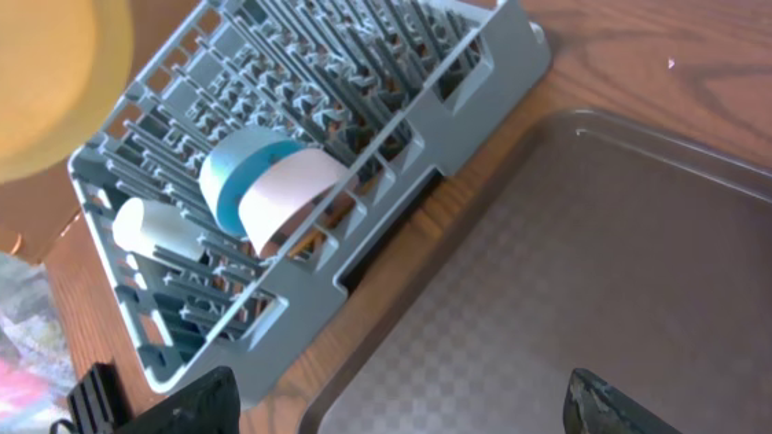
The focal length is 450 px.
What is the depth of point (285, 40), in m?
0.671
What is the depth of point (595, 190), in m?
0.372
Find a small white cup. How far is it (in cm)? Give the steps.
Pixel: (150, 225)
Endpoints: (151, 258), (169, 205)
Span in the image = sqrt((169 - 151)^2 + (258 - 205)^2) = 56 px
Real span ≈ 6.5 cm
Depth = focal length * real span / span in the image = 450 * 6.5 / 56 = 52.2 cm
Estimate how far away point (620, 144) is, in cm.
37.7
